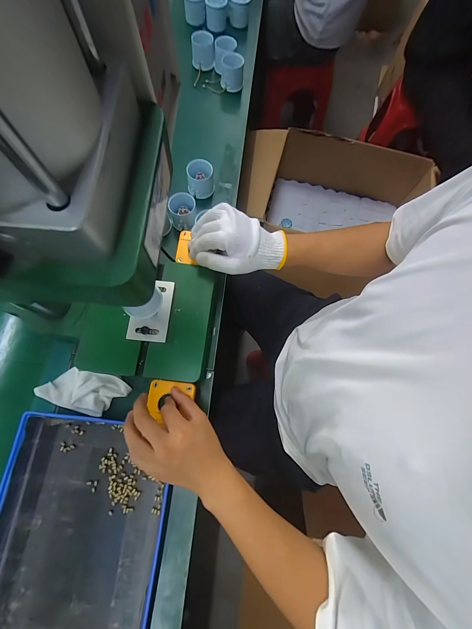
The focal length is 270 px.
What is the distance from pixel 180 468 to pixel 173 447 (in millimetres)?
28

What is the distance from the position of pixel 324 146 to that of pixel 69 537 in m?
1.390

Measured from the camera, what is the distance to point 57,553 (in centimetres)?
39.6

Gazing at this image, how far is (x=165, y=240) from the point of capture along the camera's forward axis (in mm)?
565

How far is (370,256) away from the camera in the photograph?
459 mm

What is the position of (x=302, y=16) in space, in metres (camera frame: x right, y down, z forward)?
(0.285, -1.272, 1.161)

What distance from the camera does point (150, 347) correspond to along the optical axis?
41.5 centimetres

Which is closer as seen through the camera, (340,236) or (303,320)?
(340,236)

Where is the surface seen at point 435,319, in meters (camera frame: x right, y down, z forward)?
(0.175, 0.005, 0.239)

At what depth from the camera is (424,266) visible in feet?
0.872

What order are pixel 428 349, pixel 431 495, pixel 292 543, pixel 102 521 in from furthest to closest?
pixel 102 521, pixel 292 543, pixel 428 349, pixel 431 495

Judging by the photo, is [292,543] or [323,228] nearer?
[292,543]

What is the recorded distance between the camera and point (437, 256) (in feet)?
0.842

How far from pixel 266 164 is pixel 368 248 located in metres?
1.023

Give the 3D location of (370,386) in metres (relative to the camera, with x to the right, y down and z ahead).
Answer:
(0.137, 0.073, 0.277)

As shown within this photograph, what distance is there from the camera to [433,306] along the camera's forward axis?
24.4 cm

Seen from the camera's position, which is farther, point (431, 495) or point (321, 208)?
point (321, 208)

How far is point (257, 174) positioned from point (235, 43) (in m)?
0.665

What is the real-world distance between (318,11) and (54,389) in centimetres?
165.9

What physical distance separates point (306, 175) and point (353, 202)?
0.838 ft

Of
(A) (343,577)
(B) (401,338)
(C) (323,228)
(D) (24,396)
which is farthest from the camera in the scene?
(C) (323,228)

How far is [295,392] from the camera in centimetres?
47.3

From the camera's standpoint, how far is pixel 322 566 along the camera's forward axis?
0.336 metres
